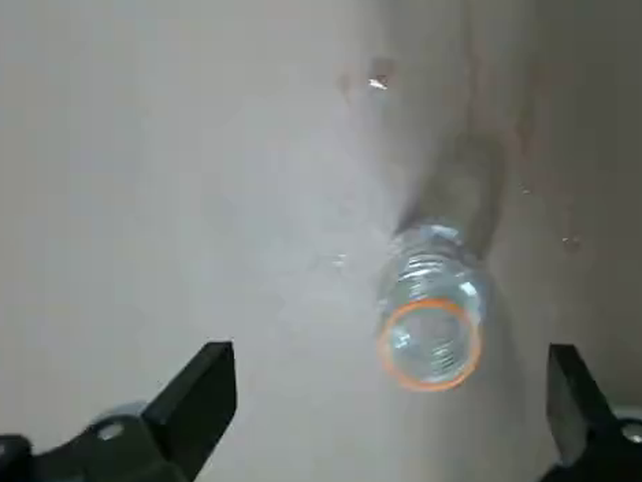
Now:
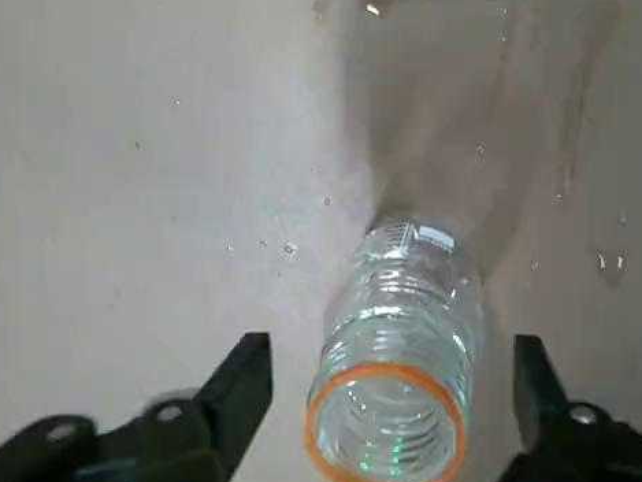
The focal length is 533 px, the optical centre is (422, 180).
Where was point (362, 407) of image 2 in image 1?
[411, 339]
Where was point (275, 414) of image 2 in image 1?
[340, 389]
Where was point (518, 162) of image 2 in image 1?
[492, 174]
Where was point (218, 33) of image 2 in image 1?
[273, 114]
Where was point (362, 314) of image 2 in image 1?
[401, 287]
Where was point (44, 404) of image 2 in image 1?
hidden
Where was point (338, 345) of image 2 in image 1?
[390, 306]
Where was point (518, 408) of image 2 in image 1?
on the gripper
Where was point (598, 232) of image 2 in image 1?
[556, 216]
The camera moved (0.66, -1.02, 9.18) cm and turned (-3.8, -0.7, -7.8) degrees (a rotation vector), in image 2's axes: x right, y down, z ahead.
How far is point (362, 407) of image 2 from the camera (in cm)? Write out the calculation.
Match in image 1: (411, 339)
Lens distortion: small
Corrected for the turn = (411, 339) rotated by (3.8, 0.7, 7.8) degrees = (399, 299)
Disparity in y = 299 - 407 = -108 px
Pixels from centre = 299 - 180 = 119 px
Depth = (focal length * move down - pixels from centre * move ahead) / disparity = (533 * (-1.02) - 119 * 9.18) / (-108) = (-543.66 - 1092.42) / (-108) = -1636.08 / (-108) = 15.1 cm
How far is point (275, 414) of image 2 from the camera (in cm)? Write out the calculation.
Match in image 1: (340, 389)
Lens distortion: small
Corrected for the turn = (340, 389) rotated by (3.8, 0.7, 7.8) degrees = (324, 337)
Disparity in y = 337 - 414 = -77 px
Pixels from centre = 337 - 180 = 157 px
Depth = (focal length * move down - pixels from centre * move ahead) / disparity = (533 * (-1.02) - 157 * 9.18) / (-77) = (-543.66 - 1441.26) / (-77) = -1984.92 / (-77) = 25.8 cm
